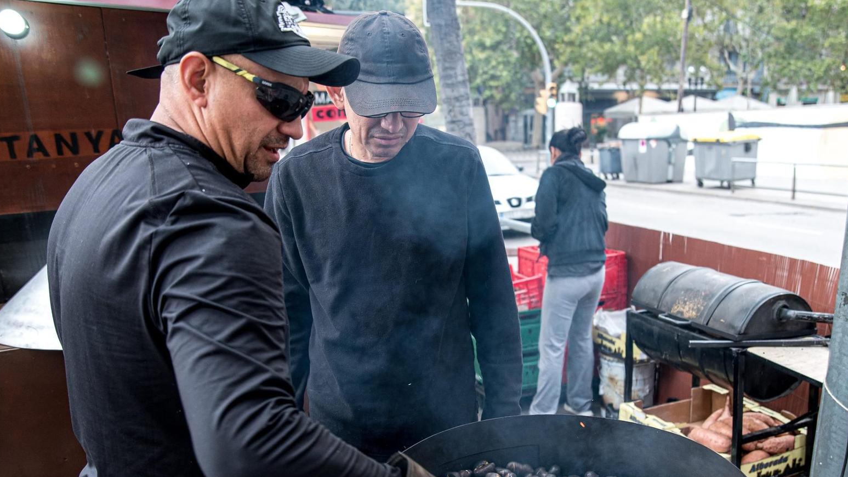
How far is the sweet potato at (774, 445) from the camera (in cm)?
425.4
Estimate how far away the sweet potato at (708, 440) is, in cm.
438.3
